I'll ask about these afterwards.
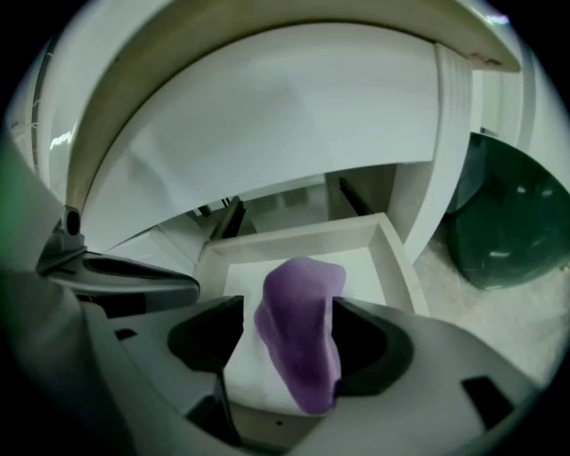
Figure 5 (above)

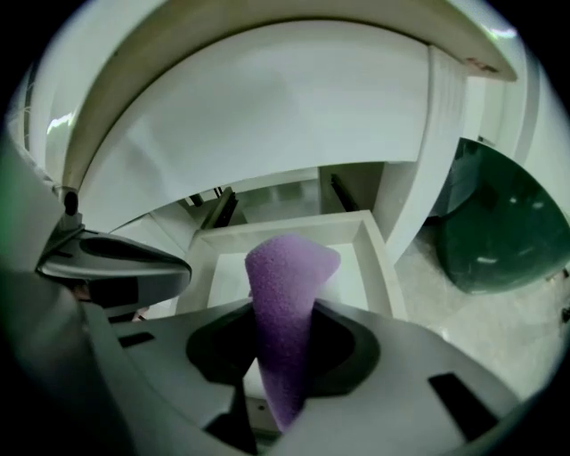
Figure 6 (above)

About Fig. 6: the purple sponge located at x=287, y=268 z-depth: 8cm
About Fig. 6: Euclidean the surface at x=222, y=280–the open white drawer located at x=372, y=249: 21cm
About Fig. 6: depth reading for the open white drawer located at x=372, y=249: 13cm
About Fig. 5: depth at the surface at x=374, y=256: 16cm
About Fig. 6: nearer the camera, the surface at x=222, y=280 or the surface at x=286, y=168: the surface at x=286, y=168
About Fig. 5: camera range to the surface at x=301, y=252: 19cm
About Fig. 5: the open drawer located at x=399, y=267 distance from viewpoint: 10cm
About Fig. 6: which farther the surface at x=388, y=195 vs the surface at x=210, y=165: the surface at x=388, y=195
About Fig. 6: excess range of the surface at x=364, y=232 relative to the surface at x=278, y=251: 6cm
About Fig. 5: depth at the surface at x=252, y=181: 9cm
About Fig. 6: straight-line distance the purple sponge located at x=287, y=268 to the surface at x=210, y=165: 9cm
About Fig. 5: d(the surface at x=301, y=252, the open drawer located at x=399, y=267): 12cm
